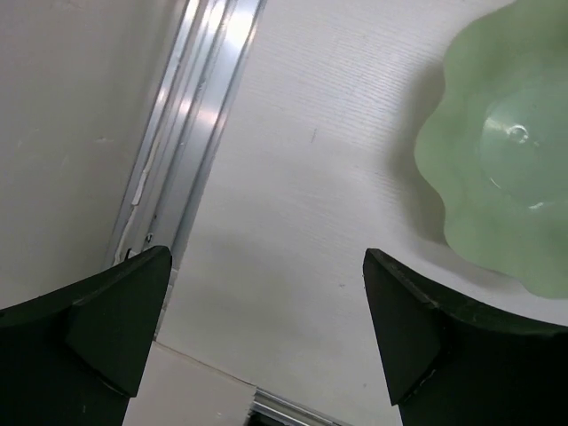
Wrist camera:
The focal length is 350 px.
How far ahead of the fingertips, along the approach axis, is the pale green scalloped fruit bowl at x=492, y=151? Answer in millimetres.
Roughly 147 mm
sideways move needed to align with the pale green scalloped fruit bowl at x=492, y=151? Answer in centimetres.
Right: 18.6 cm
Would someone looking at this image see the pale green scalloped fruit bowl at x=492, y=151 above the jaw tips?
Yes
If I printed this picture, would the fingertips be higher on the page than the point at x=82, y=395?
Yes
